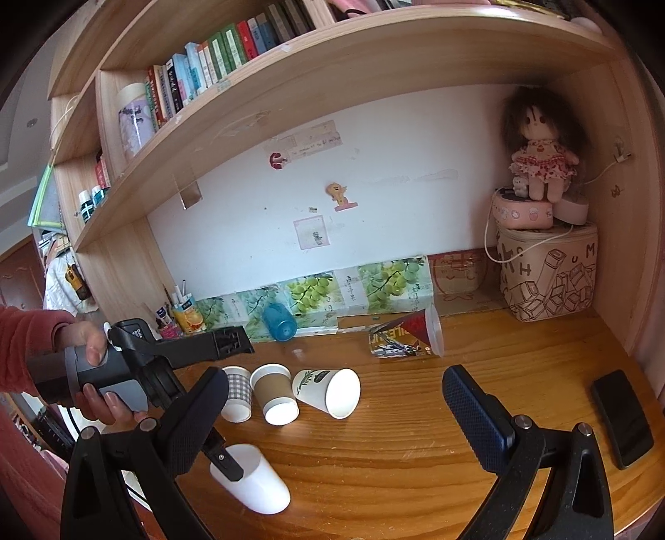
In terms of distance from the camera, does the desk at (416, 457) exceed the blue cup at (279, 322)? True or false?
false
Length of the straight line joining the desk at (416, 457) and the blue cup at (279, 322), in cm?
40.2 centimeters
For pixel (132, 176) and pixel (166, 402), how much farther from the camera is the first, in cm?
11.5 centimeters
Seen from the camera, which is farther off, the red patterned cup at (410, 337) or pixel (456, 301)?
pixel (456, 301)
I'd like the distance from the camera to pixel (415, 155). [cm]
42.3 centimeters
Tell me how far into the scene pixel (325, 362) sits, measured from the camera. [cm]
47.3 centimeters
Along the viewing direction, how far away is pixel (299, 119), in cm?
39.4 centimeters
how far away is pixel (166, 118) from the camera in this shot
[cm]
31.6 centimeters
